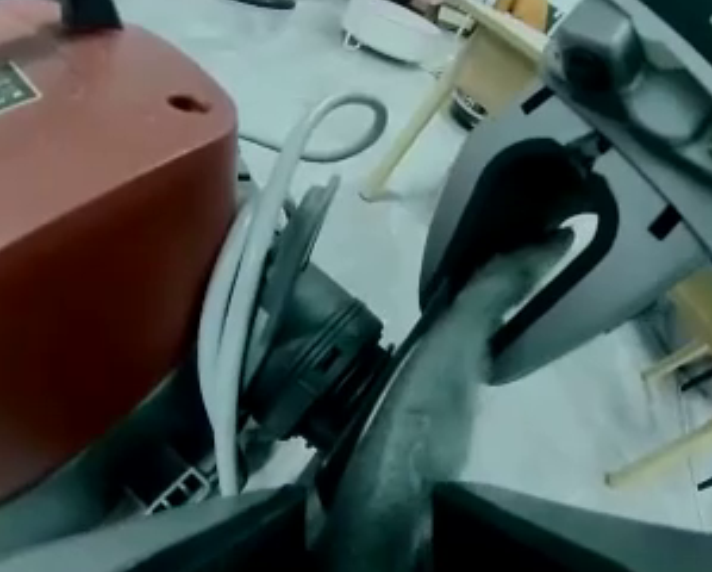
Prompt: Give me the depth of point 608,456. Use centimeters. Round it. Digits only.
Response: 66

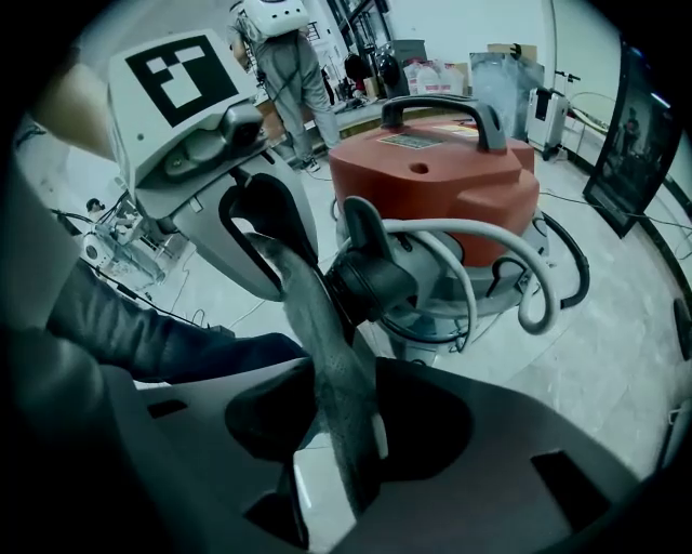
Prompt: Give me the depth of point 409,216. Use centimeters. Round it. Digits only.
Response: 11

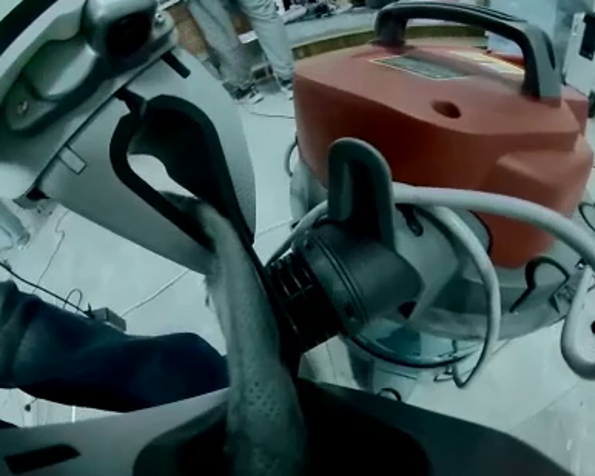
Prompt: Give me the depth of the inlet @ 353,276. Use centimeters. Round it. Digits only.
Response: 11

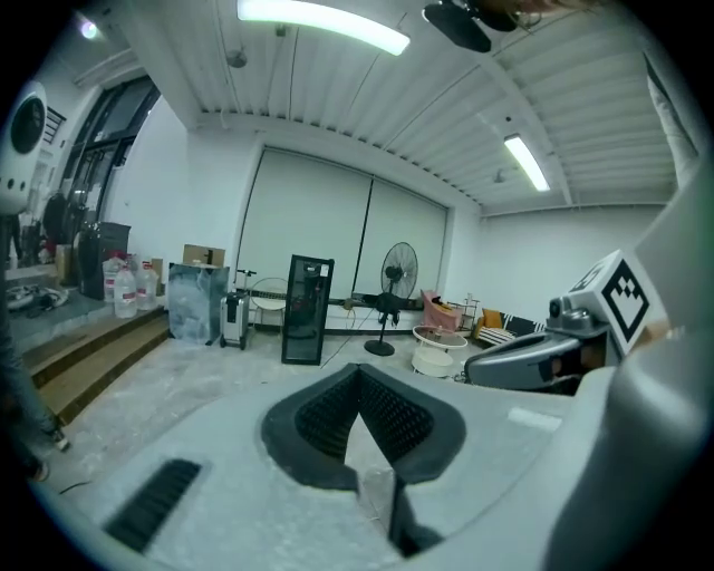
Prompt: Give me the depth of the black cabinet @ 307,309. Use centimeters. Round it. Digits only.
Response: 154

